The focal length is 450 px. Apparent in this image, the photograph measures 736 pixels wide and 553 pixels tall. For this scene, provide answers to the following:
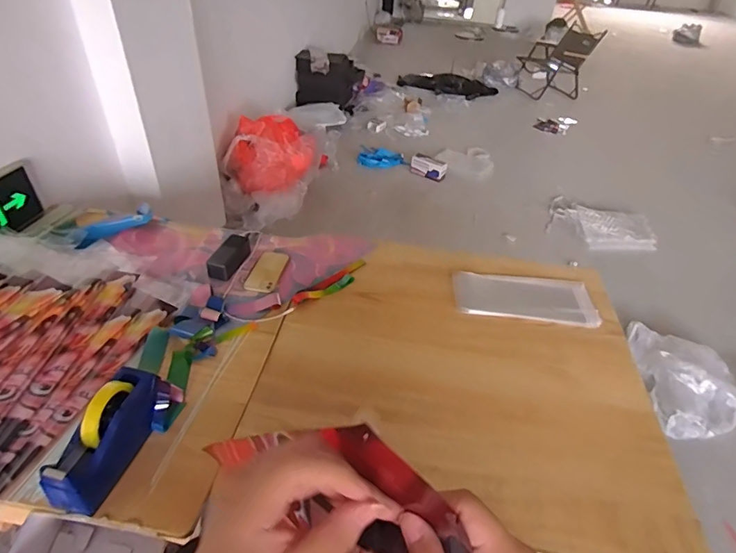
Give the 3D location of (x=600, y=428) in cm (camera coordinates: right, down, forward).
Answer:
(43.6, 28.5, 83.7)

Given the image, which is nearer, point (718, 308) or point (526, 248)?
point (718, 308)

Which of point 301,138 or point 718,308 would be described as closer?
point 718,308

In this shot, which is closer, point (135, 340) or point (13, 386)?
point (13, 386)

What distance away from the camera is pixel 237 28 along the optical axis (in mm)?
2383

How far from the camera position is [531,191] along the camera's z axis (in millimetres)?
2536

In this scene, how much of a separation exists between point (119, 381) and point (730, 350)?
192.5cm

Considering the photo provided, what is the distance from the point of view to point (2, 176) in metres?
1.103

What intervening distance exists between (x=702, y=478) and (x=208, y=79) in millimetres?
2452

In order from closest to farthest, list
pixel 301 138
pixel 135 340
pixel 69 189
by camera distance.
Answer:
1. pixel 135 340
2. pixel 69 189
3. pixel 301 138

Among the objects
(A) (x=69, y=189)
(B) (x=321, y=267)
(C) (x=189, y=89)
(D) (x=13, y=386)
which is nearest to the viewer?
(D) (x=13, y=386)

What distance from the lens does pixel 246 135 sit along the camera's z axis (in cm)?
213.8

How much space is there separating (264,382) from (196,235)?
1.714 ft

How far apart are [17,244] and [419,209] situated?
6.129 ft

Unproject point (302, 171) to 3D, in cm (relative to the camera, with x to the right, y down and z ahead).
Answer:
(-32.9, -52.3, 223.4)

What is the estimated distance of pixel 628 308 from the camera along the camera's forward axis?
1.824m

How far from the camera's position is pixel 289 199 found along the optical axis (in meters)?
2.235

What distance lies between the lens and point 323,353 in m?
0.944

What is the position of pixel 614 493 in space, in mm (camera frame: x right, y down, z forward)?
(411, 361, 743)

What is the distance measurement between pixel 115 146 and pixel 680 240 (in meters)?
2.487

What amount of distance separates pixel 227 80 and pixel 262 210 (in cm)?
67.6

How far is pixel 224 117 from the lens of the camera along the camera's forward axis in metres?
2.192

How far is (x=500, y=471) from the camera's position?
775mm
